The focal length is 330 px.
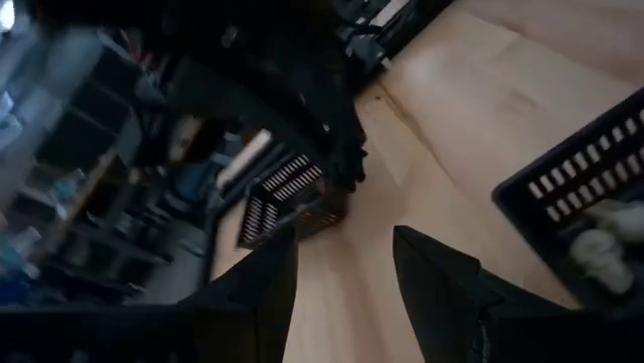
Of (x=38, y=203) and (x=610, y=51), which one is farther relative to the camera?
(x=38, y=203)

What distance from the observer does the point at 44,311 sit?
0.03 metres

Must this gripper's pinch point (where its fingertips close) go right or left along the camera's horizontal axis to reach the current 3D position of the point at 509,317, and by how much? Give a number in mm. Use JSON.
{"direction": "right", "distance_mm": 20}

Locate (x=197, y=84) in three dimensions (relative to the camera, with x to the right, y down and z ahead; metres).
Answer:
(-0.055, -0.043, 0.140)

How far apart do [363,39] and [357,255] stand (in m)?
0.35

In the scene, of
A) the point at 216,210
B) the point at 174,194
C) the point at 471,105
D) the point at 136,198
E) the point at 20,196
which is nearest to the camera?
the point at 471,105

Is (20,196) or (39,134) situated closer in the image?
(39,134)

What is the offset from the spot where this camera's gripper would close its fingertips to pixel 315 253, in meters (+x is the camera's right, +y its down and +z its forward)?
(-0.020, 0.060, 0.266)

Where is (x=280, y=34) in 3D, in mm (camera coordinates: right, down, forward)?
(-17, -58, 126)

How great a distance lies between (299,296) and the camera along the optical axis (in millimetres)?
356

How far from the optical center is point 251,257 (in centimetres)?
7.8

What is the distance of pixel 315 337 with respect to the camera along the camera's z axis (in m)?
0.31

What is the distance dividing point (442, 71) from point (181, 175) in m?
2.28

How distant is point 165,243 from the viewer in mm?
3711

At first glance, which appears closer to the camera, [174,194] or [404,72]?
[404,72]

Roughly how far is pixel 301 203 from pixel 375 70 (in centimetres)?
23.1

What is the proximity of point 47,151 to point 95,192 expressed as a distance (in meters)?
1.14

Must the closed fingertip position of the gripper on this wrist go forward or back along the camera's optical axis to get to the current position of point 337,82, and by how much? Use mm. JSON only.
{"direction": "forward", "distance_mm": 29}

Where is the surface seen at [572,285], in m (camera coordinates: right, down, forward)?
(0.112, 0.046, 0.146)

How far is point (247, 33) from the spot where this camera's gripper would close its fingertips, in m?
0.09

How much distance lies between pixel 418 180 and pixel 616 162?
15.6 centimetres

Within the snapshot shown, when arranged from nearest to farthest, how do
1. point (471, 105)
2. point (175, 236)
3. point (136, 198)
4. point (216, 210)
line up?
point (471, 105)
point (216, 210)
point (136, 198)
point (175, 236)

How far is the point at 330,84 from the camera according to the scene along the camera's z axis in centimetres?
13.2

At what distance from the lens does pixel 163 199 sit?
2.81 metres

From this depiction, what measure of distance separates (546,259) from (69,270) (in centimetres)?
398.4

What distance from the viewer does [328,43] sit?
149 millimetres

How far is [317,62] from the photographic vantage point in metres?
0.13
